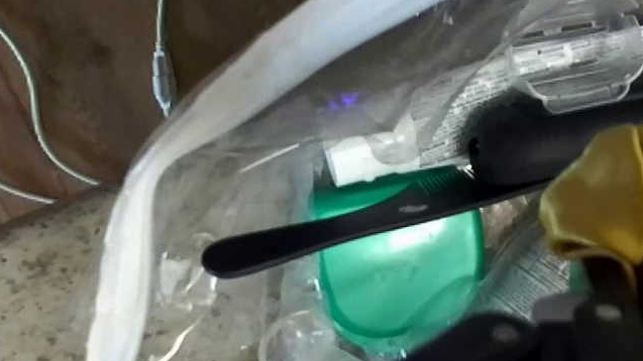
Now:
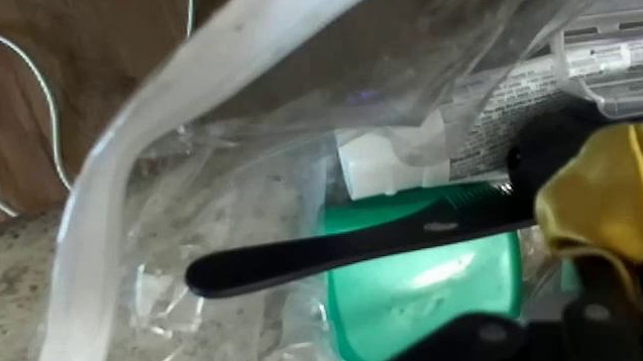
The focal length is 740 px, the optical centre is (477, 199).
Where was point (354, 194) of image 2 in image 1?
[338, 181]
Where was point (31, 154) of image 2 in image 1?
[12, 126]
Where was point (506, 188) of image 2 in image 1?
[469, 171]
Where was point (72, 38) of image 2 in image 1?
[44, 10]
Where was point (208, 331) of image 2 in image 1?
[219, 302]
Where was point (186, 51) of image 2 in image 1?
[206, 93]
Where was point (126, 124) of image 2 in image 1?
[159, 149]
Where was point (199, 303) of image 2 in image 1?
[212, 281]
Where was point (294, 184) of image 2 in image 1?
[286, 173]
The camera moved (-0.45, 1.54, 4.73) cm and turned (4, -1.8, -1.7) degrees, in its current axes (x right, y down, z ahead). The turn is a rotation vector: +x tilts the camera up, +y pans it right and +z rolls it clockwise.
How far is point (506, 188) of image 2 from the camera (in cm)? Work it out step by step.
Same point in image 1: (469, 171)
Lens distortion: small
Corrected for the turn = (469, 171) rotated by (-4, 1.8, 1.7) degrees = (492, 223)
Shift in y = 223 - 188 = 35 px
Pixels from centre = 223 - 199 = 24 px
Depth = (focal length * move down - pixels from centre * move ahead) / shift = (740 * 1.54 - 24 * 4.73) / 35 = (1139.6 - 113.52) / 35 = 1026.08 / 35 = 29.3 cm
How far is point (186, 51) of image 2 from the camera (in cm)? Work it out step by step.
Same point in image 1: (206, 93)
Lens distortion: small
Corrected for the turn = (206, 93) rotated by (-4, 1.8, 1.7) degrees = (237, 139)
Shift in y = 139 - 51 = 88 px
Pixels from centre = 139 - 199 = -60 px
Depth = (focal length * move down - pixels from centre * move ahead) / shift = (740 * 1.54 - (-60) * 4.73) / 88 = (1139.6 - (-283.8)) / 88 = 1423.4 / 88 = 16.2 cm
